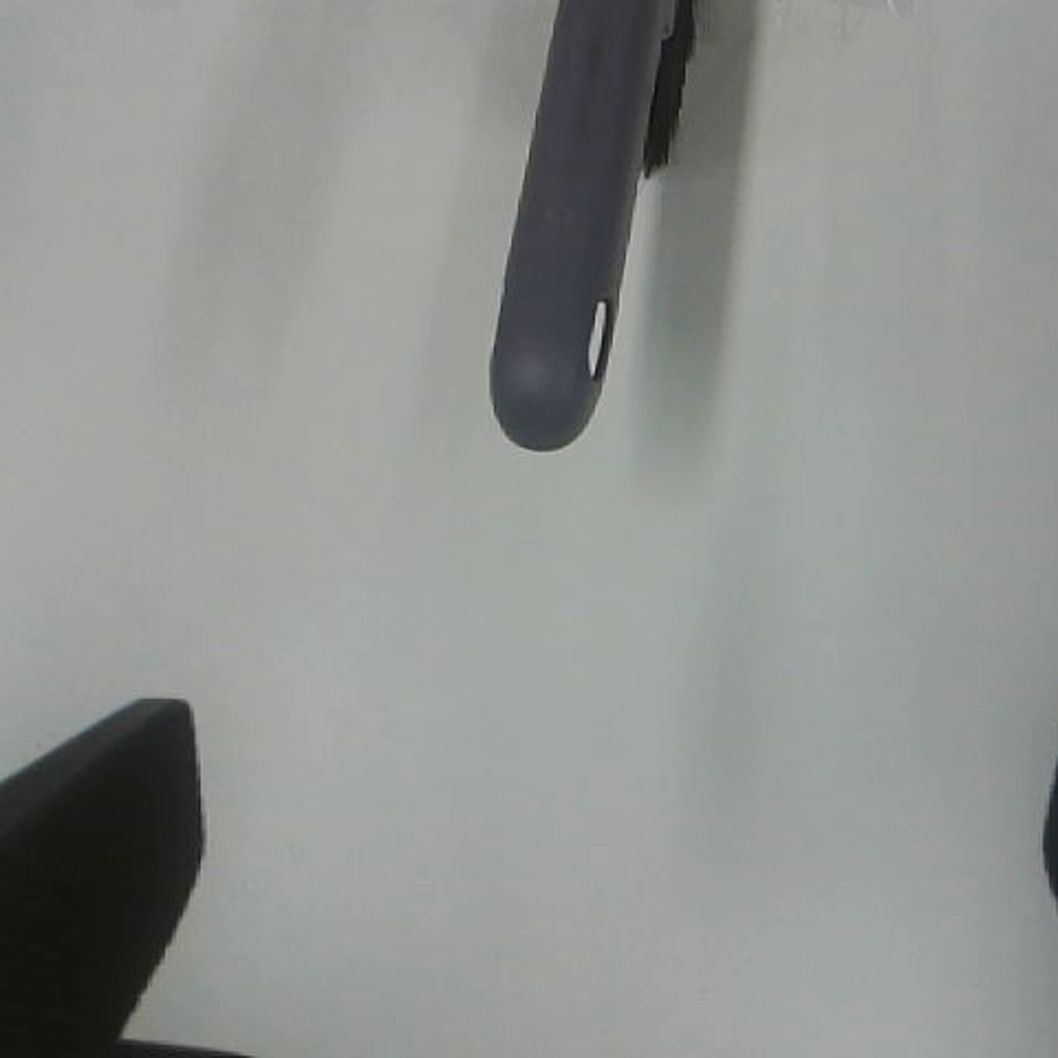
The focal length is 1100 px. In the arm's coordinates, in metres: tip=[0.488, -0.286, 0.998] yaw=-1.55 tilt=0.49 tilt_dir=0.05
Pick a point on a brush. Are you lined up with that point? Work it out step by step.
Brush: at (618, 54)
Going straight down, the gripper lands at: (620, 674)
Gap right in the image ≈ -0.001 m
Gap up in the image ≈ 0.166 m
Image right, in the arm's axes = (cos(yaw), sin(yaw)) = (cos(-1.55), sin(-1.55)) = (0.021, -1.000)
Image up, in the arm's axes = (-sin(yaw), cos(yaw)) = (1.000, 0.021)
Move = gap right · image right + gap up · image up = -0.001 · (0.021, -1.000) + 0.166 · (1.000, 0.021) = (0.166, 0.004) m
Goal = tip + move = (0.488, -0.286) + (0.166, 0.004) = (0.654, -0.282) m
Length of the move = √(0.166² + 0.004²) = 0.166 m
Lined up (within 0.02 m)? 0.166 ≥ 0.02, so no
